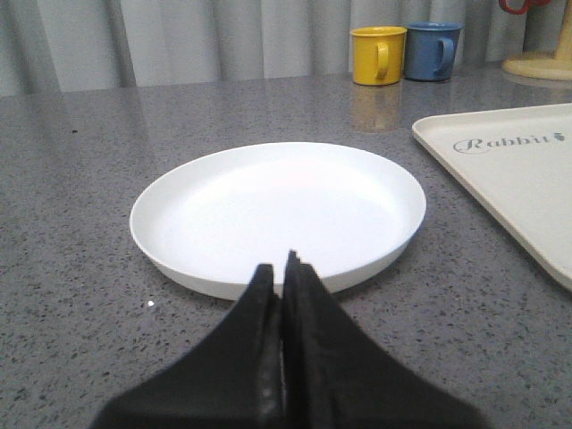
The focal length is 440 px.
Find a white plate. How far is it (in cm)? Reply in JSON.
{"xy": [229, 212], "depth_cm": 30.9}
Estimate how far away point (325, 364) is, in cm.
7.1
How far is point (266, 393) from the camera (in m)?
0.067
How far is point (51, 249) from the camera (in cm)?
28.0
